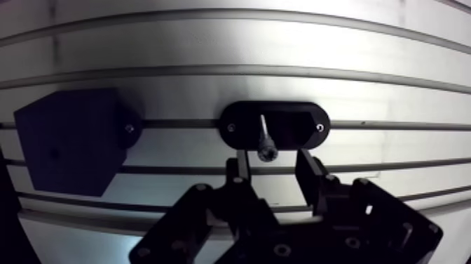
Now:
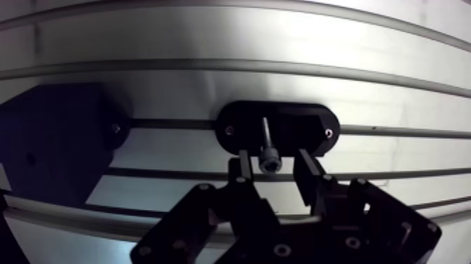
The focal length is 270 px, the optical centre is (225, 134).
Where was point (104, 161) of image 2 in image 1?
[118, 159]
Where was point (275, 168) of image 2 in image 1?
[272, 157]
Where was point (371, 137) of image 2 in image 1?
[360, 131]
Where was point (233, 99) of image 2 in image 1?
[234, 100]
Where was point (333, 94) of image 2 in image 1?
[323, 93]
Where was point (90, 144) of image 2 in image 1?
[107, 141]
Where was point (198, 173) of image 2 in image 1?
[203, 168]
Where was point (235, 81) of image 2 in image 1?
[235, 83]
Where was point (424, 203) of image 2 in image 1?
[420, 193]
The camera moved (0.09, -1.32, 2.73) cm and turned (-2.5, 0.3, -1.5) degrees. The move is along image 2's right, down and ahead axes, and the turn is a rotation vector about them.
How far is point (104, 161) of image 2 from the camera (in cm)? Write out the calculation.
Match in image 1: (118, 159)
Lens distortion: too large to triangulate
Estimated depth ~ 21.2 cm
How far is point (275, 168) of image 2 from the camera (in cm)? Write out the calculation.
Match in image 1: (272, 157)
Lens distortion: small
Without the rotation = (272, 157) rotated by (2.5, -0.3, 1.5) degrees = (270, 146)
Shift in y = 146 - 168 = -22 px
Pixels from centre = 146 - 134 = 12 px
Depth = (focal length * move down - pixels from centre * move ahead) / shift = (270 * (-1.32) - 12 * 2.73) / (-22) = (-356.4 - 32.76) / (-22) = -389.16 / (-22) = 17.7 cm
